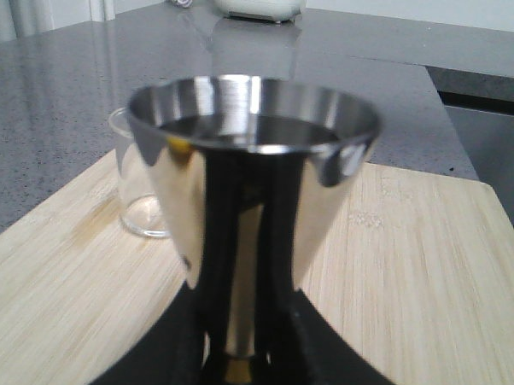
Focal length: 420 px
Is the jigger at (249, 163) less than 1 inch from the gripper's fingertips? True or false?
false

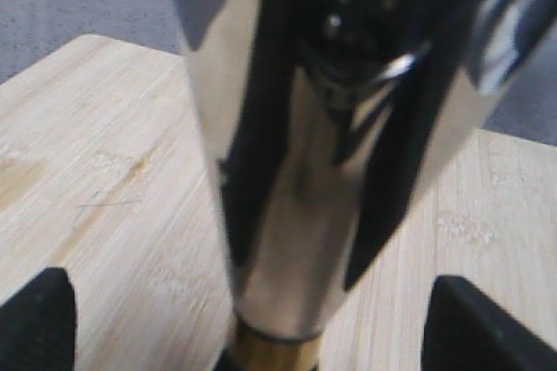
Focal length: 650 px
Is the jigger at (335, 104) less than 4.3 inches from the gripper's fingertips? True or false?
true

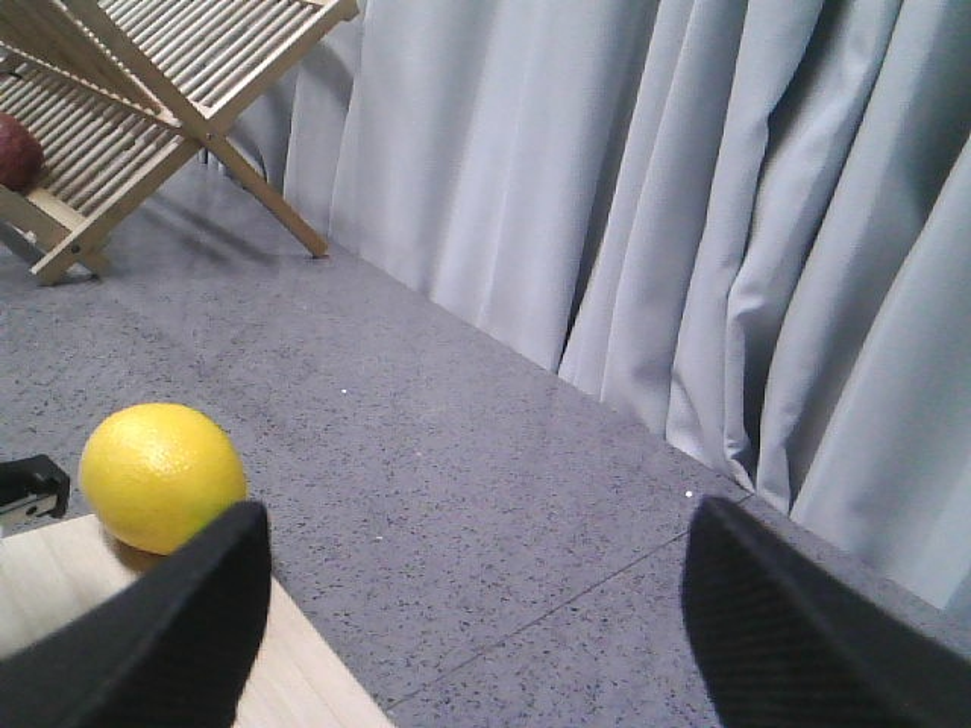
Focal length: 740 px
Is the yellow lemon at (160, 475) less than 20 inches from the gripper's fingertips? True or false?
true

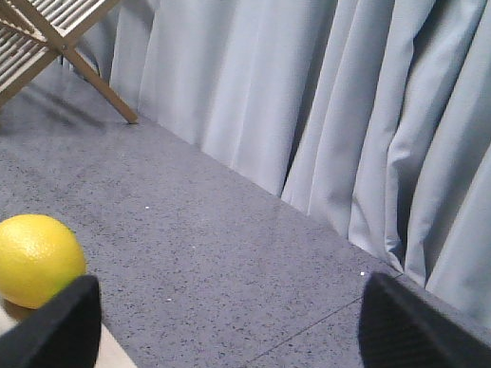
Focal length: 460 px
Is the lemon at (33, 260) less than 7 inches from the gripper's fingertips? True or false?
false

